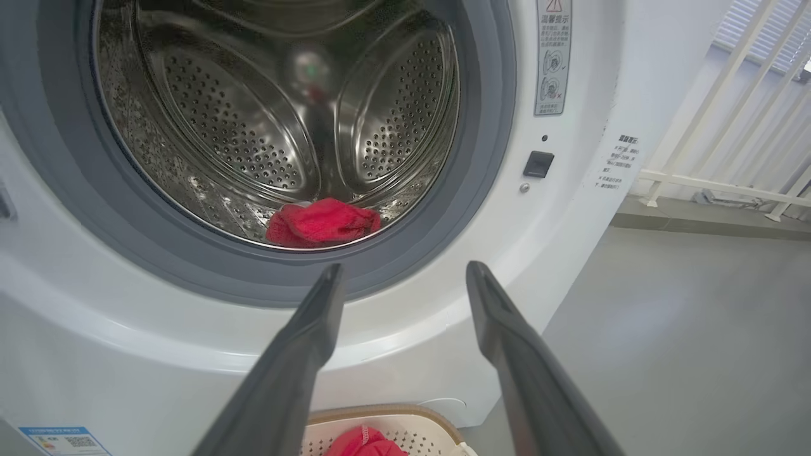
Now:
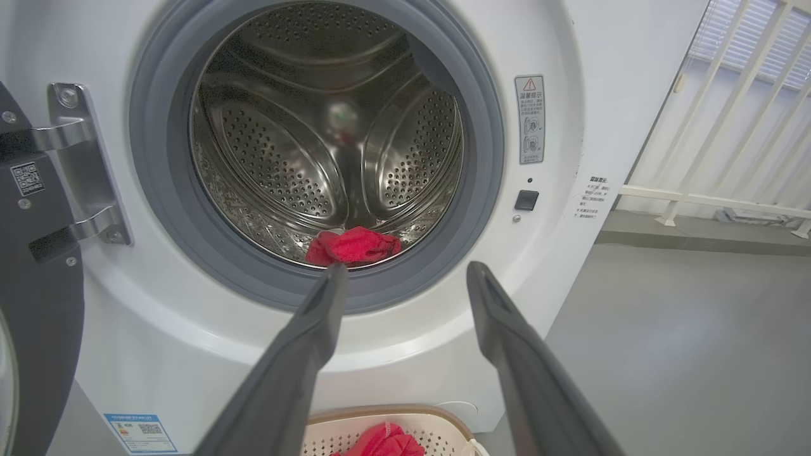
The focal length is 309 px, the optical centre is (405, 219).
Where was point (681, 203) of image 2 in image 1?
[664, 184]
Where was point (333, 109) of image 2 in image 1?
[300, 59]
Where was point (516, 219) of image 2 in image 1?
[523, 188]
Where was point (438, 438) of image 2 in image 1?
[423, 439]
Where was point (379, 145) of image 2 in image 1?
[355, 105]
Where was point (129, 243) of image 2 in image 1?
[9, 216]
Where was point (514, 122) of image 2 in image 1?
[532, 56]
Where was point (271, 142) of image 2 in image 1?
[226, 99]
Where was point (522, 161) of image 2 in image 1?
[537, 112]
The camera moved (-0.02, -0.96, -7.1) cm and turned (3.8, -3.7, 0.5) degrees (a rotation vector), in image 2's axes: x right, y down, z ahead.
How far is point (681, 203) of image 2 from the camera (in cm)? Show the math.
In image 1: (664, 184)
Lens distortion: too large to triangulate
Estimated depth ≈ 141.5 cm
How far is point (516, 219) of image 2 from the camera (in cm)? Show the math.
In image 1: (523, 188)
Lens distortion: small
With the camera's turn undone = (523, 188) rotated by (-3.8, 3.7, -0.5) degrees = (546, 207)
Parallax in x = 546 − 516 = 30 px
Pixels from centre = 546 − 405 = 141 px
Depth = (focal length × move right − pixels from centre × move ahead) / parallax = (309 × (-0.02) − 141 × (-7.1)) / 30 = (-6.18 − (-1001.1)) / 30 = 994.92 / 30 = 33.2 cm
